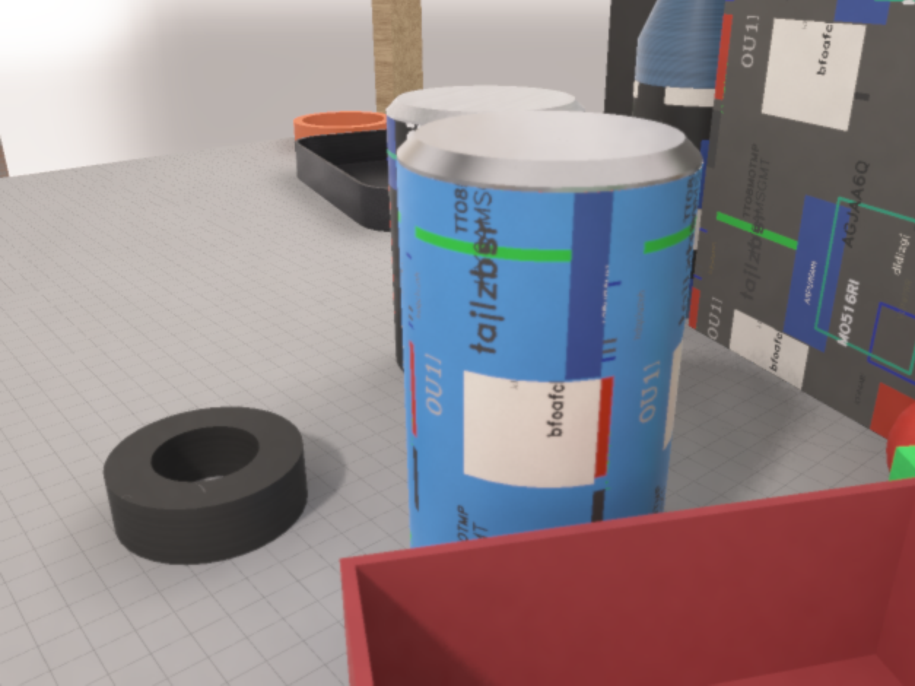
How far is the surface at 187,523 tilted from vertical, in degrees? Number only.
0

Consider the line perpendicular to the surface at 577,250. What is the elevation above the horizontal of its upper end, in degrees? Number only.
0

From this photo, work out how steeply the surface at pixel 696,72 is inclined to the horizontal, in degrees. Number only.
90

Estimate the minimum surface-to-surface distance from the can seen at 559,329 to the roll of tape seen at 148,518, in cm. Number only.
4.2

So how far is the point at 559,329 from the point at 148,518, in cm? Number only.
13.7

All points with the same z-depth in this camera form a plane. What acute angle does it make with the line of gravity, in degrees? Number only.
24

